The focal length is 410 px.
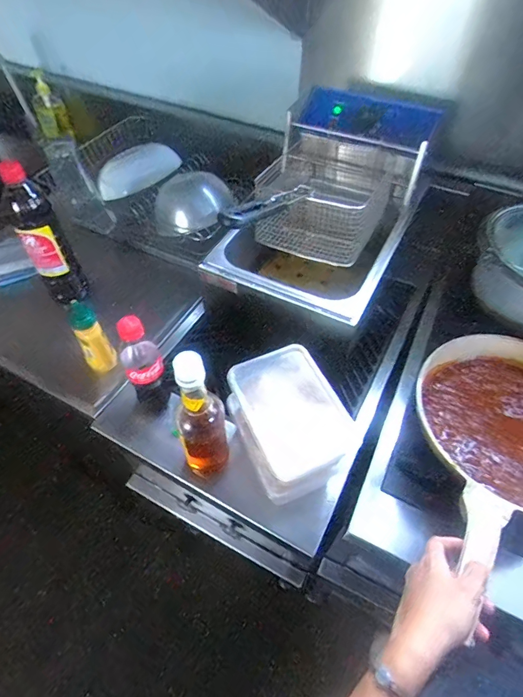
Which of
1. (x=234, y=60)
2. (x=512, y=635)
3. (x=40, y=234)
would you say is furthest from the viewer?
(x=234, y=60)

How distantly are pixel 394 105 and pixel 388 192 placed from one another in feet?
0.563

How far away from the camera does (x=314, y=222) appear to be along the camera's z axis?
23.80 inches

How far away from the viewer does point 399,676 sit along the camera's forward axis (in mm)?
327

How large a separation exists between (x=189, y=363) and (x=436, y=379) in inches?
16.31

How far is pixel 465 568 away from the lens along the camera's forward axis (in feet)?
1.271

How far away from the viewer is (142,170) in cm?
94.2

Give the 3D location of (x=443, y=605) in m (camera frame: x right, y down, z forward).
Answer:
(0.160, 0.227, 0.358)

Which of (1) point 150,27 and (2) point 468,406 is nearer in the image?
(2) point 468,406

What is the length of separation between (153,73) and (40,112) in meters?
0.369

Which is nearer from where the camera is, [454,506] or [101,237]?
[454,506]

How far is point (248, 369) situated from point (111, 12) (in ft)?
4.125

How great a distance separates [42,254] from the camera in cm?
72.6

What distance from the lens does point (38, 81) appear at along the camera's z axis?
1.090 meters

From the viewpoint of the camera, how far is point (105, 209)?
888 mm

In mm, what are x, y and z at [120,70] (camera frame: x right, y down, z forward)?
(-456, -901, 1321)

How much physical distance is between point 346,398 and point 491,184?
19.38 inches

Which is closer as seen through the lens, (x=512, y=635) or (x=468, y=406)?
(x=512, y=635)

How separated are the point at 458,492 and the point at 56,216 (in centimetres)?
97.0

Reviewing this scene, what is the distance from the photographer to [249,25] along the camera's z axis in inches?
37.11

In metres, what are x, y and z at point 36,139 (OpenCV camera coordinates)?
(-0.671, -0.622, 1.215)

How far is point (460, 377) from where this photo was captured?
0.653 m

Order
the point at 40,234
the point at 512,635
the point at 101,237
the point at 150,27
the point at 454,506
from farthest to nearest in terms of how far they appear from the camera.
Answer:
the point at 150,27
the point at 101,237
the point at 40,234
the point at 454,506
the point at 512,635
